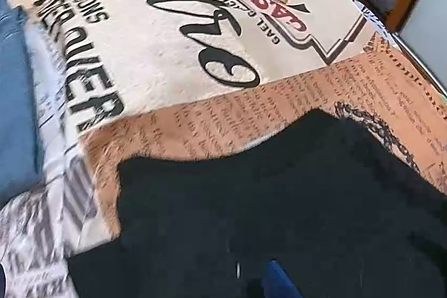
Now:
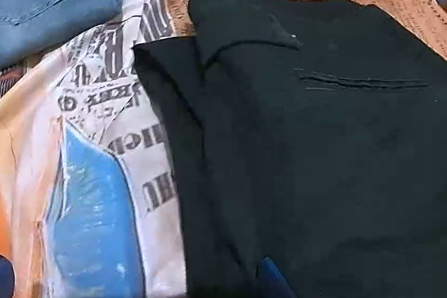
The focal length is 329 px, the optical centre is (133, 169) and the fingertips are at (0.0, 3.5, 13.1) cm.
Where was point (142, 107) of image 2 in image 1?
out of view
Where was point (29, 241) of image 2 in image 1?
out of view
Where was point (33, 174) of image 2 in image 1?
out of view
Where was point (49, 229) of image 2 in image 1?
out of view
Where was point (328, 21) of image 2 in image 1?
[280, 173]
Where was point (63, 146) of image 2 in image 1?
out of view
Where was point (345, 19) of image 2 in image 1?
[300, 163]
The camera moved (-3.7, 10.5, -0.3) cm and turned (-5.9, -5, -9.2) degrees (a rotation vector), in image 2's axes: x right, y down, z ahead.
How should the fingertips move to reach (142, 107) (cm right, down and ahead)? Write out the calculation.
Match in image 1: out of view, so can't triangulate
Depth by eye ≈ 19.0 cm
Right of the camera = (x − centre x) × depth ÷ focal length = (142 − 133) × 19.0 ÷ 329 = 0.5 cm
Down from the camera = (y − centre y) × depth ÷ focal length = (107 − 169) × 19.0 ÷ 329 = -3.6 cm
From the fingertips = (right, down, depth) − fingertips = (0.5, -3.6, 19.0) − (0.0, 3.5, 13.1) = (0.5, -7.1, 5.9) cm
Would closing now pinch that exact spot? no
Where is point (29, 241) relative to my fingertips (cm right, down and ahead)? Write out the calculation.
Match in image 1: out of view, so can't triangulate
Depth by eye ≈ 16.9 cm
Right of the camera ≈ -5.7 cm
Down from the camera ≈ 3.9 cm
From the fingertips = (right, down, depth) − fingertips = (-5.7, 3.9, 16.9) − (0.0, 3.5, 13.1) = (-5.7, 0.4, 3.8) cm
Would closing now pinch that exact spot? no
